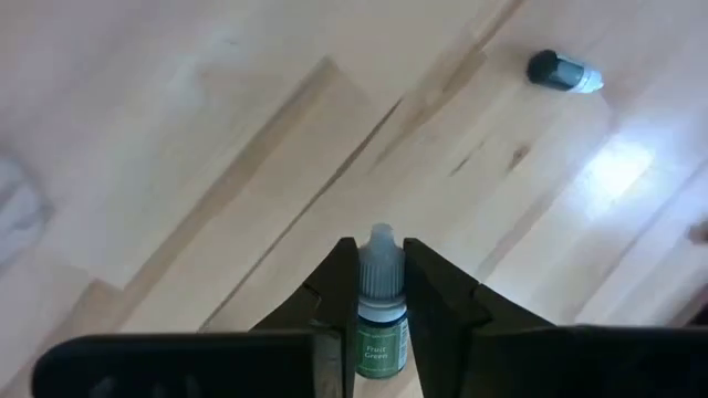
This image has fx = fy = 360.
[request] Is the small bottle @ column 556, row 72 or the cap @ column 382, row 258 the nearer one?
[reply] The cap
